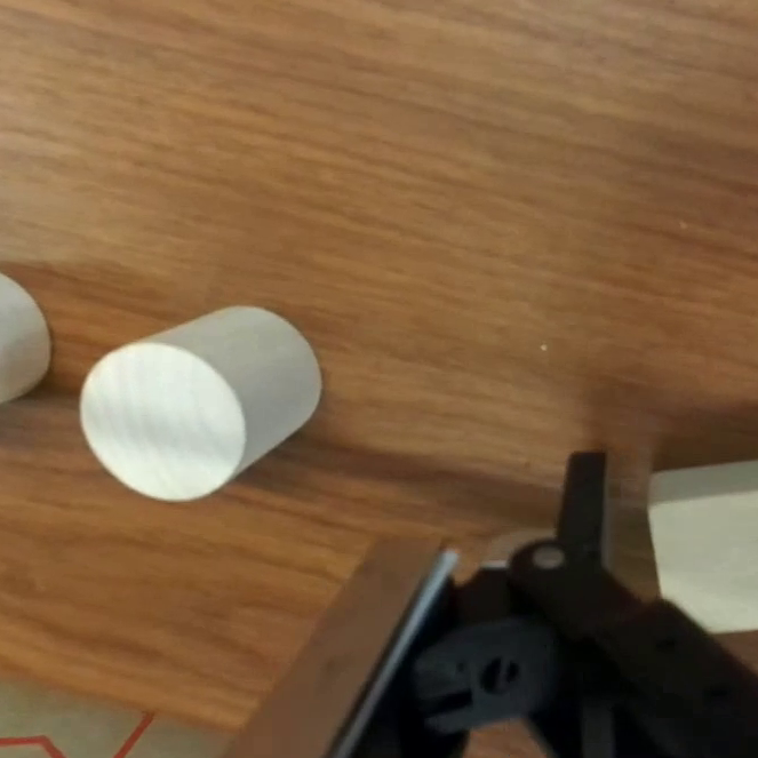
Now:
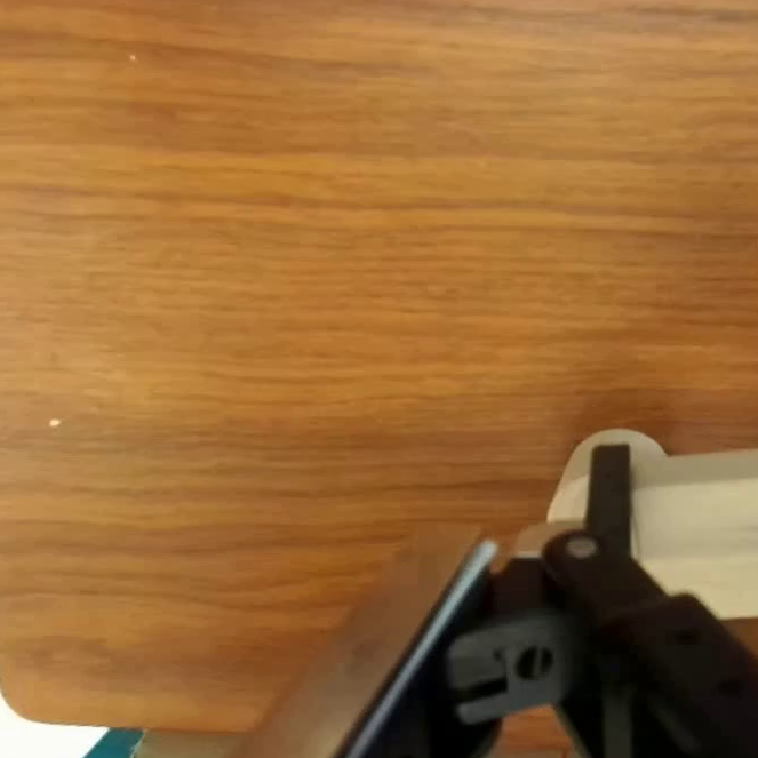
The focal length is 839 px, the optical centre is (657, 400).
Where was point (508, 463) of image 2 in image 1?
out of view
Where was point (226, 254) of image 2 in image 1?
out of view
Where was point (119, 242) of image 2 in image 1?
out of view
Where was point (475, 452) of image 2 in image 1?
out of view
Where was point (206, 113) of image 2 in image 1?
out of view
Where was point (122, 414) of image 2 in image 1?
out of view
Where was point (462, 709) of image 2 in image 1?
on the gripper
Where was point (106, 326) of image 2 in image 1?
out of view
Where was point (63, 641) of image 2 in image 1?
out of view
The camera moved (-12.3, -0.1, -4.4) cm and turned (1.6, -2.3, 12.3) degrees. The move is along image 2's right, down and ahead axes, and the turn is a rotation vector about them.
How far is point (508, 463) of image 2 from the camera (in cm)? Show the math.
Match in image 1: out of view, so can't triangulate
Depth by eye ≈ 22.5 cm
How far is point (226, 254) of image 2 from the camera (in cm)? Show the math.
Match in image 1: out of view, so can't triangulate
Depth by eye ≈ 21.3 cm
